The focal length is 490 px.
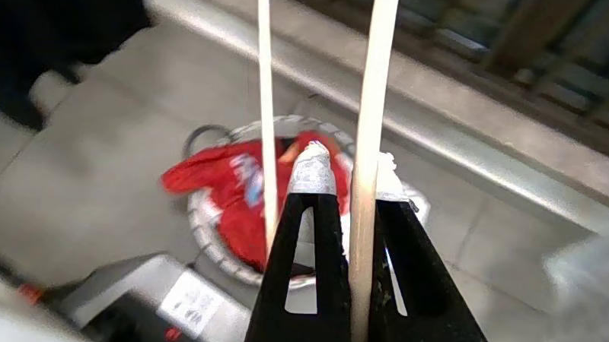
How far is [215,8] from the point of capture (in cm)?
132.0

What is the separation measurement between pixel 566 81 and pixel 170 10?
1035mm

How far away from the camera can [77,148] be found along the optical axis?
1372mm

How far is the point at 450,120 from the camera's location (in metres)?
1.14

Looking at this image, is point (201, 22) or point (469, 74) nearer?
point (469, 74)

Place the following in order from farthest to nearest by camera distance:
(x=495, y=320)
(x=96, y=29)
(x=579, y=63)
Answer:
(x=495, y=320), (x=579, y=63), (x=96, y=29)

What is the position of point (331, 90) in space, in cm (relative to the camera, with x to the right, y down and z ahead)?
(7.2, -21.8, 134.1)

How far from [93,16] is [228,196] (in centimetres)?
39.8

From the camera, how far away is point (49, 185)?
134.0cm

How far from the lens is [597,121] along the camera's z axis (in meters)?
1.06

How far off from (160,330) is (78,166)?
23.18 inches

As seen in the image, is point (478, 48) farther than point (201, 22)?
No

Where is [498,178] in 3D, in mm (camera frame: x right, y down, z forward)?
(489, 19, 1257)

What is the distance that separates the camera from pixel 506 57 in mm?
1063

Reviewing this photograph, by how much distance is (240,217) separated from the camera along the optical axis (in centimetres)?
94.7

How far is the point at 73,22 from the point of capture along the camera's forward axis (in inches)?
31.33

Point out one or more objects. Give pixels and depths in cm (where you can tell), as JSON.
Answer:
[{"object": "hanger", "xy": [377, 58]}, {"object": "garment", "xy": [237, 188], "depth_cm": 97.8}]

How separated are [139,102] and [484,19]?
92.5cm
